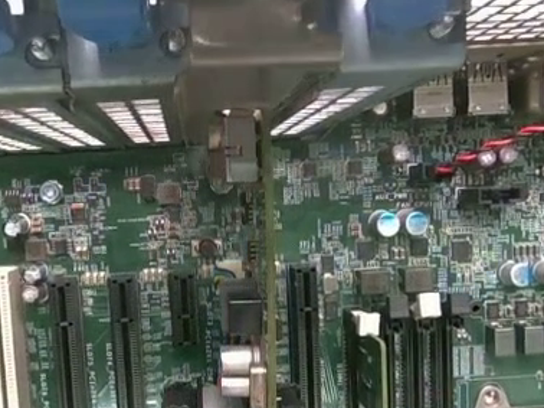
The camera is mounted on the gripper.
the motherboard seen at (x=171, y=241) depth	192 mm
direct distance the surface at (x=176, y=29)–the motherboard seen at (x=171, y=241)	115 mm
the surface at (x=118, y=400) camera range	188 mm
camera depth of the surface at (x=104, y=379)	189 mm
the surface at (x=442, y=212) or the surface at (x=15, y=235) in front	The surface at (x=15, y=235)
